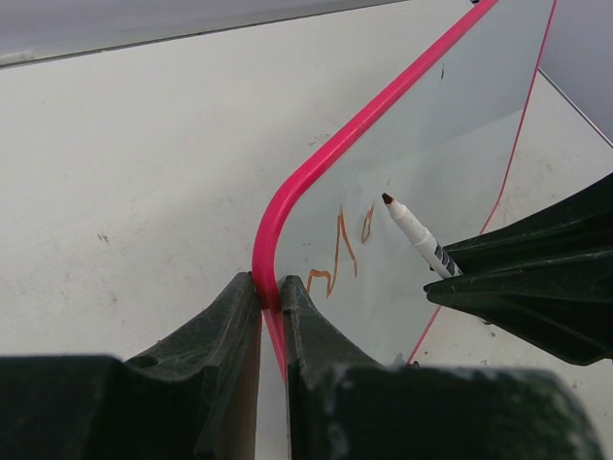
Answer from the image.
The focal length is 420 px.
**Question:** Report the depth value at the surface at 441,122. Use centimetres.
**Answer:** Estimated at 22.5 centimetres.

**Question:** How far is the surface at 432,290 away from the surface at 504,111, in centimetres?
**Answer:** 20.7 centimetres or so.

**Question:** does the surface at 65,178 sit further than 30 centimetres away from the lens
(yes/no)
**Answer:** Yes

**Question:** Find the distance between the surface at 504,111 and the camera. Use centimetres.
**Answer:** About 35.0 centimetres from the camera.

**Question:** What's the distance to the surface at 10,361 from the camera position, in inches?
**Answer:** About 1.3 inches from the camera.

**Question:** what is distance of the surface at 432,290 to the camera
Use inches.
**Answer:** That's 8.6 inches.

